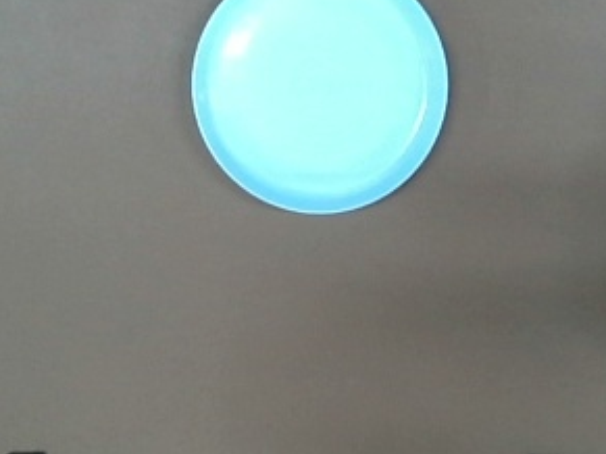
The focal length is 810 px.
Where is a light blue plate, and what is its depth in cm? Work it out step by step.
Pixel: (319, 67)
Edges: (192, 85), (446, 85)
Span in the image = 446 - 192 = 254 px
Physical span ≈ 18.6 cm
Distance = focal length · physical span / span in the image = 810 · 18.6 / 254 = 59.3 cm
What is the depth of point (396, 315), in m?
0.632
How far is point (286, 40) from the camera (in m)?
0.594
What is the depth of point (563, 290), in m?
0.634
